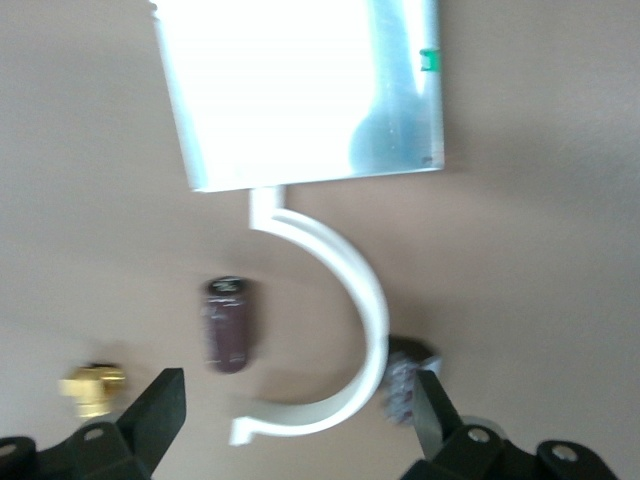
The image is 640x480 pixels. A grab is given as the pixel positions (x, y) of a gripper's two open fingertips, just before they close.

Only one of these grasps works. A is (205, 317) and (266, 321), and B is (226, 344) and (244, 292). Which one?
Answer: A

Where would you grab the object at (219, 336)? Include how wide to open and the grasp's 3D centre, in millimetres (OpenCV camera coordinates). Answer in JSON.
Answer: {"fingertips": [[189, 295], [281, 345]], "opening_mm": 74, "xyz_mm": [-62, 54, 274]}

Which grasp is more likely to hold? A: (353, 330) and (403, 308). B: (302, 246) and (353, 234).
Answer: A

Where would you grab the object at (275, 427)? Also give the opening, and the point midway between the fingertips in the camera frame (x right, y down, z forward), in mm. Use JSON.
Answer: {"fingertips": [[351, 319], [406, 336]], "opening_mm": 37, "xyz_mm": [36, 55, 252]}

